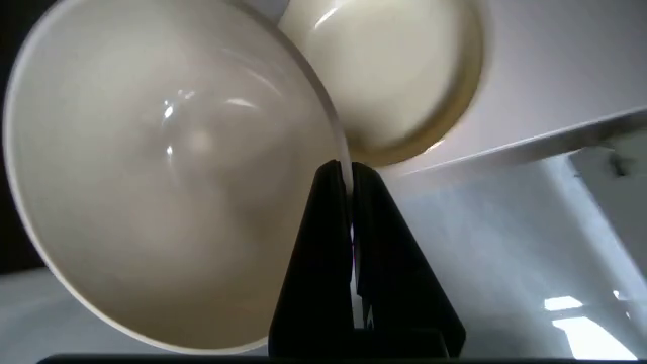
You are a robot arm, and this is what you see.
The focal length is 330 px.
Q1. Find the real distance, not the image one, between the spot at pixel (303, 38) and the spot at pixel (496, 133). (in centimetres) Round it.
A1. ~16cm

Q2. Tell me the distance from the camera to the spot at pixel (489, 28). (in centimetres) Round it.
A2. It's about 22cm away.

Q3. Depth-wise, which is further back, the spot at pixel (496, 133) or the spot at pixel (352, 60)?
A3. The farther one is the spot at pixel (352, 60).

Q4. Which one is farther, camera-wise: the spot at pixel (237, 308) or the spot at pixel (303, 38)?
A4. The spot at pixel (303, 38), by depth.

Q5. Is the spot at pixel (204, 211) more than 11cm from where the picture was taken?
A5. yep

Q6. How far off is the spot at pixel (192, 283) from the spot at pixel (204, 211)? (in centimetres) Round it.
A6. 4cm or so.

